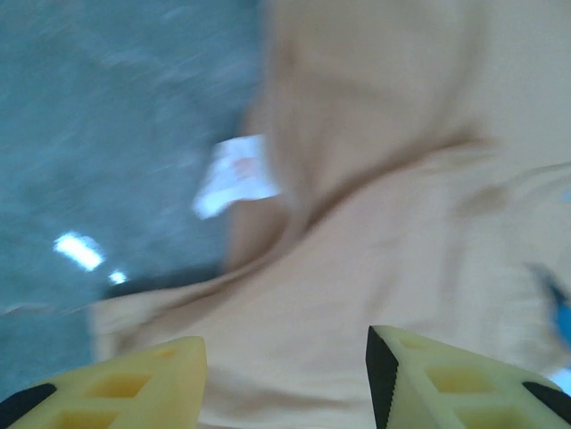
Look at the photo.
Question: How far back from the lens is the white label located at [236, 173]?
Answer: 0.154 m

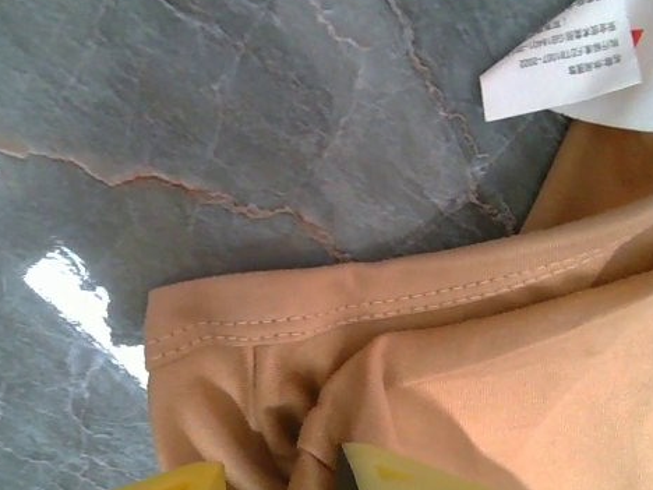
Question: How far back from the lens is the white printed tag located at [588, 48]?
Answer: 0.106 m

